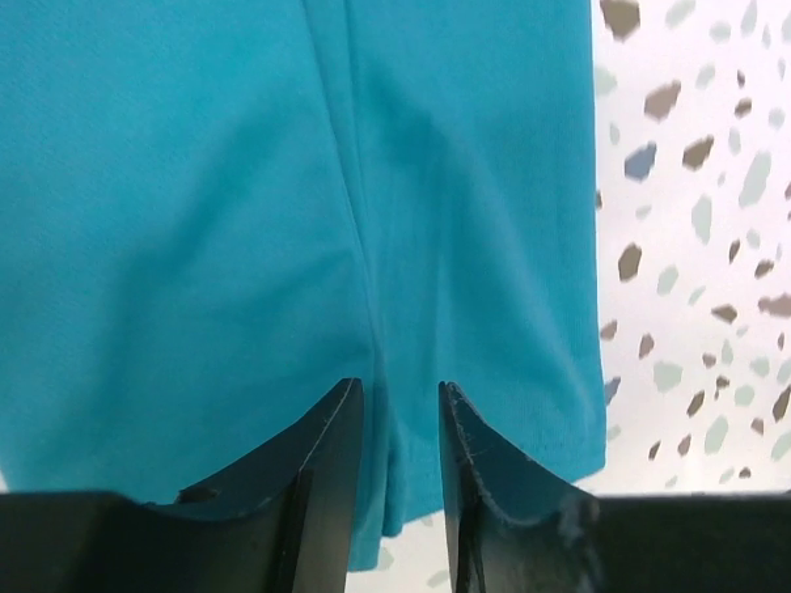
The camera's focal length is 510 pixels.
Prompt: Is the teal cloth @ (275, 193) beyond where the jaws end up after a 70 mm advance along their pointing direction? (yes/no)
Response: No

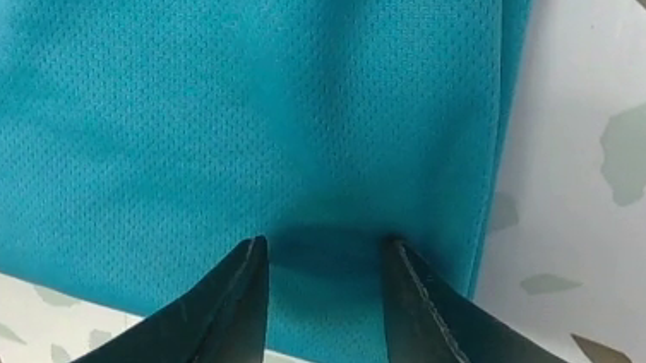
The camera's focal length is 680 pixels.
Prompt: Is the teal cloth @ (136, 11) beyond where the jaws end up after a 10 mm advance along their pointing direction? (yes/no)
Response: Yes

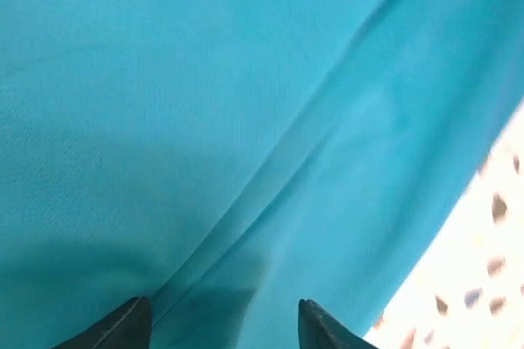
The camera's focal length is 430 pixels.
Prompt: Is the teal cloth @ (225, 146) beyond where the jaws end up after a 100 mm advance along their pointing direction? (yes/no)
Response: No

